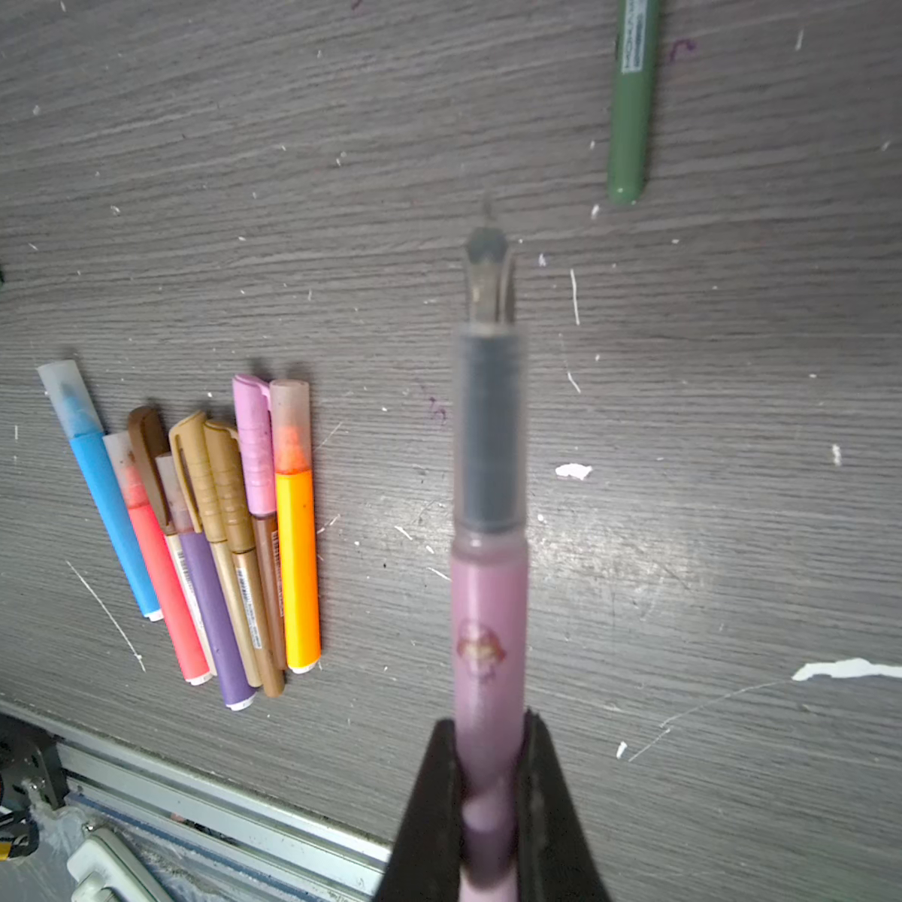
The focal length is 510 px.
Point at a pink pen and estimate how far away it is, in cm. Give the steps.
Pixel: (476, 665)
Edges: (451, 563), (528, 563)
Size in pixels = 528 - 451 = 77 px
Real size ≈ 1.1 cm
Depth = focal length × real size / size in pixels = 510 × 1.1 / 77 = 7.3 cm
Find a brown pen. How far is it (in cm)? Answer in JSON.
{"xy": [221, 437], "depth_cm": 22.4}
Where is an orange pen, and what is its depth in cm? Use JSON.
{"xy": [286, 389], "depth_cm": 20.4}
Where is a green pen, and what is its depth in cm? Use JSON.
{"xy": [637, 42], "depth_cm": 13.4}
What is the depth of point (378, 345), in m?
0.197
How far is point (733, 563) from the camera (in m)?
0.174
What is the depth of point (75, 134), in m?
0.218
